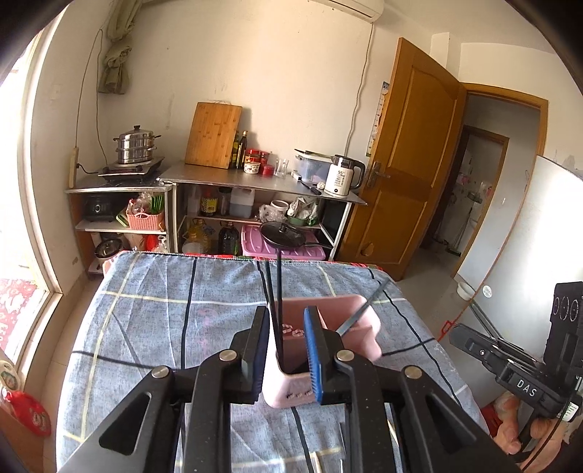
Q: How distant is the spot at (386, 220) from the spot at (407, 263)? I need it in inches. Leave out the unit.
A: 24
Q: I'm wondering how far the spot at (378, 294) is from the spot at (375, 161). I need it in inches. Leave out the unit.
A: 41
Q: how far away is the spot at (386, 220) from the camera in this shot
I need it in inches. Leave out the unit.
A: 61
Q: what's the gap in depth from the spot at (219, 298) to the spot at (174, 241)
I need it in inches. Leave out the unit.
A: 30
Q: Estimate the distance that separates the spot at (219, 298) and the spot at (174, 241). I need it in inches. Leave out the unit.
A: 37
